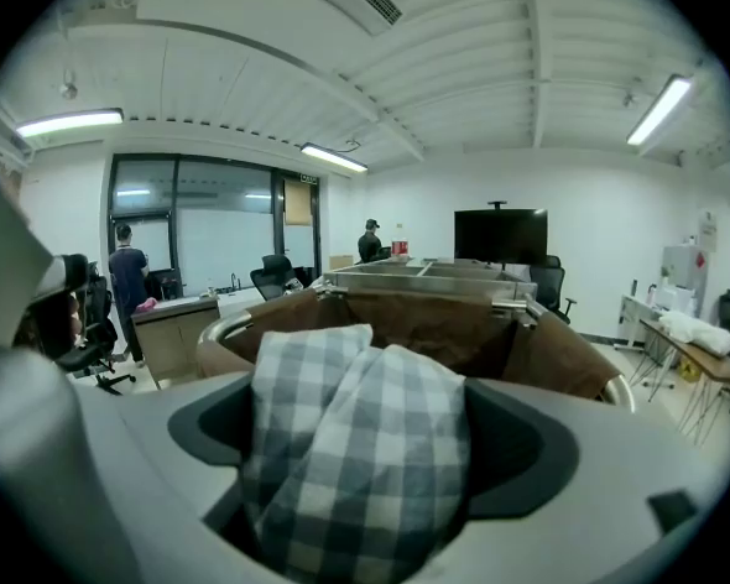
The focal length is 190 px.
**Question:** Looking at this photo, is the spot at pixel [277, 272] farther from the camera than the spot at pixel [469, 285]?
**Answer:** yep

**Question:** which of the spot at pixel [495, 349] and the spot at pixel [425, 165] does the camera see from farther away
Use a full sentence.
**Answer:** For the spot at pixel [495, 349] versus the spot at pixel [425, 165], the deeper object is the spot at pixel [425, 165].

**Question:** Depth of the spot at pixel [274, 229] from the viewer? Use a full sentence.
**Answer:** The camera is separated from the spot at pixel [274, 229] by 310.8 centimeters.

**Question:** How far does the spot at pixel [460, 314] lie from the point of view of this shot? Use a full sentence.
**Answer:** In camera coordinates, the spot at pixel [460, 314] has a depth of 30.0 centimeters.

